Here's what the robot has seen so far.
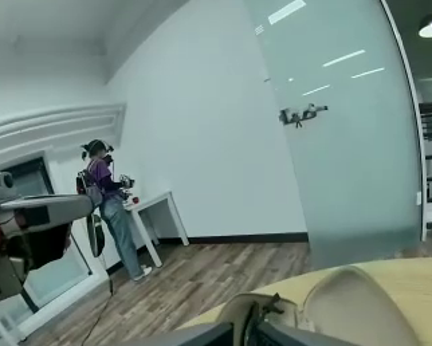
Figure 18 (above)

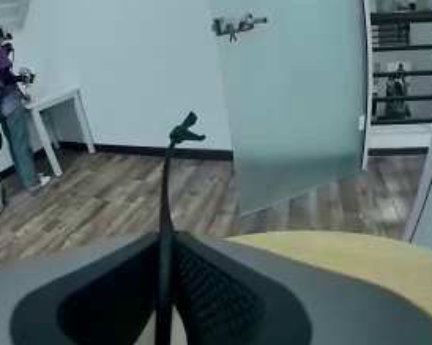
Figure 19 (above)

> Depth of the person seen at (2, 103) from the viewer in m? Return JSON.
{"estimate_m": 1.39}
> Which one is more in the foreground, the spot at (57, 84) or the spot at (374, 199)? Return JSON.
{"estimate": "spot at (374, 199)"}
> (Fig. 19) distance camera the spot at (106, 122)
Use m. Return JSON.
{"estimate_m": 2.16}
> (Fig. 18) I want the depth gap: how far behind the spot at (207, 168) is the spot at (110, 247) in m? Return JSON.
{"estimate_m": 0.39}
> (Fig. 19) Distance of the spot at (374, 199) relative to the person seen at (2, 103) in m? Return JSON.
{"estimate_m": 2.75}
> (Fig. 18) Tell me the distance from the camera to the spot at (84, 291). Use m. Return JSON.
{"estimate_m": 2.01}
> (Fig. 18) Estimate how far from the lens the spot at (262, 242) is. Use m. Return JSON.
{"estimate_m": 1.89}
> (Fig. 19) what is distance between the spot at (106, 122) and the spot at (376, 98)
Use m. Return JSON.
{"estimate_m": 2.34}
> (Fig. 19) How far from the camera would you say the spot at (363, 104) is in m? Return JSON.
{"estimate_m": 1.35}
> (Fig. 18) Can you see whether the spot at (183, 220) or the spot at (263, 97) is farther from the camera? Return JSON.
{"estimate": "spot at (183, 220)"}
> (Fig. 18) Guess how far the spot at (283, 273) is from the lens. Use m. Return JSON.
{"estimate_m": 1.29}
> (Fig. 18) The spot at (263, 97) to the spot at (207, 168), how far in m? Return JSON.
{"estimate_m": 0.88}
